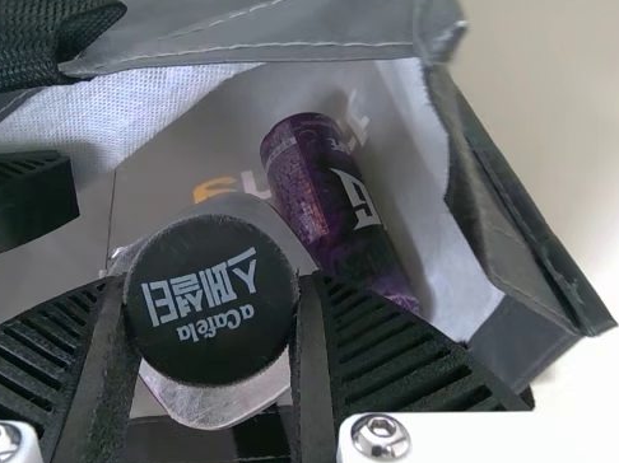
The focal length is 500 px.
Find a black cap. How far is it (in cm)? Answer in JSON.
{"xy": [212, 285], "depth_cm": 10.7}
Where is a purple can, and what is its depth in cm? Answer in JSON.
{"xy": [324, 202], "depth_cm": 26.9}
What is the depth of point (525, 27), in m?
0.309
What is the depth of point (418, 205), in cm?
28.3
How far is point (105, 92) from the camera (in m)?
0.155
